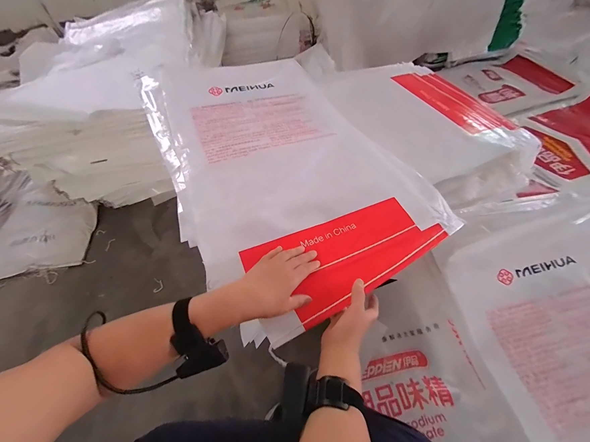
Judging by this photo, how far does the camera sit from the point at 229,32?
147.7cm

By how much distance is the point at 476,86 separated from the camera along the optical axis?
157.2 cm

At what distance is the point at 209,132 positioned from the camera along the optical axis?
2.327 feet

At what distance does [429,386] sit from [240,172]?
2.518 ft

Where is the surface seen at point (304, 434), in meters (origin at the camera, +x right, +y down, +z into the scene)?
(0.011, 0.262, 0.313)

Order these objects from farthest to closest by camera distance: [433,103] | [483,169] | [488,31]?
[488,31] > [433,103] > [483,169]

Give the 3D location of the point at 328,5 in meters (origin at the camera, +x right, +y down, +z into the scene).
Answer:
(0.171, -1.114, 1.318)

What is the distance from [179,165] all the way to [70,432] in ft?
2.439

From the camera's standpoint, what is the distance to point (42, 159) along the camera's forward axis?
0.891 meters

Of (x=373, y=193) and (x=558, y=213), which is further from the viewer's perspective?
(x=558, y=213)

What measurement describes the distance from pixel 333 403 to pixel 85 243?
1.291 meters

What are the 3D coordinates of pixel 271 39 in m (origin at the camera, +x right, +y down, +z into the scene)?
(-0.137, -1.042, 1.460)

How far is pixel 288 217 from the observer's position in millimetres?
556

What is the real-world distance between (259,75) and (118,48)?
76.6 centimetres

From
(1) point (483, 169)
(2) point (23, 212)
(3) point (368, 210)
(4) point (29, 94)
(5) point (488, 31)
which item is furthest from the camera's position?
(5) point (488, 31)

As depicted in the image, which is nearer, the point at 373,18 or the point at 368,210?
the point at 368,210

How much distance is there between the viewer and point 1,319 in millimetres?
1002

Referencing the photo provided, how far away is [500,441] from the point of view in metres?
0.593

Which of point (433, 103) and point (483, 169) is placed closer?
point (483, 169)

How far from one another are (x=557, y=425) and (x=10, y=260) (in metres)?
1.910

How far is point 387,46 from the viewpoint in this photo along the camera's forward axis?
4.795ft

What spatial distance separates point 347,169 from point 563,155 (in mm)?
1231

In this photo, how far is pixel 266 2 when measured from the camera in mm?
1926
